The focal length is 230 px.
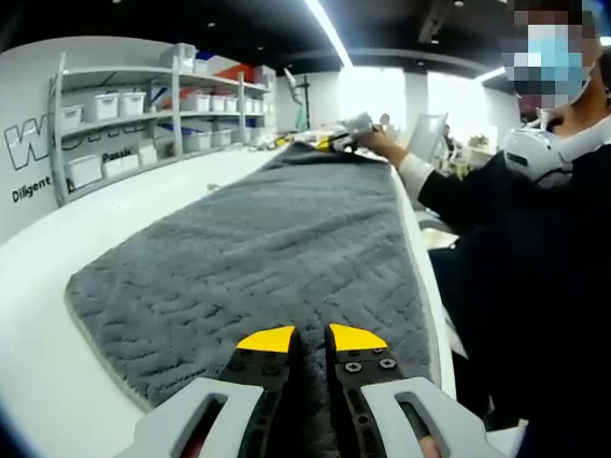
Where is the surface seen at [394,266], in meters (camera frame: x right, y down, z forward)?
(0.073, 0.031, 0.176)

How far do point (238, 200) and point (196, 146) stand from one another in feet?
10.078

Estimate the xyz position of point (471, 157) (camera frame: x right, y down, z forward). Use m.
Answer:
(3.265, -1.396, 3.446)

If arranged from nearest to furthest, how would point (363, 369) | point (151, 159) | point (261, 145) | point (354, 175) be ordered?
1. point (363, 369)
2. point (354, 175)
3. point (261, 145)
4. point (151, 159)

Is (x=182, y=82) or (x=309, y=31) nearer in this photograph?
(x=182, y=82)

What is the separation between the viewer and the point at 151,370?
0.087 meters

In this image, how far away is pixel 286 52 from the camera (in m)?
3.903

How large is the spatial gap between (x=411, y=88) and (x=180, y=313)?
601.5 centimetres

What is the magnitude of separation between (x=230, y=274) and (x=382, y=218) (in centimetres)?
18.4

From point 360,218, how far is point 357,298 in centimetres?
13.8

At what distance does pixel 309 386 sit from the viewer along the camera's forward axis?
0.085 m

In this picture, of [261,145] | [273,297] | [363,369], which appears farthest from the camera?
[261,145]

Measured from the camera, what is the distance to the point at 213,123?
357.0cm

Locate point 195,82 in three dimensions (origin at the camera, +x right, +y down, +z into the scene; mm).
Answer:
(-1612, -2126, 2526)

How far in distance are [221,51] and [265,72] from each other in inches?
51.51

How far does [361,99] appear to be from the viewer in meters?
4.882

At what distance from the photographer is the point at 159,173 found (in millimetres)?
848

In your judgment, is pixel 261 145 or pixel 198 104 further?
pixel 198 104

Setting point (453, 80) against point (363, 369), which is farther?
point (453, 80)

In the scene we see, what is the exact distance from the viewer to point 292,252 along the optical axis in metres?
0.204

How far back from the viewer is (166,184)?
57.2cm

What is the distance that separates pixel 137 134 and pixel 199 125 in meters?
1.337

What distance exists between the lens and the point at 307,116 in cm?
222.6
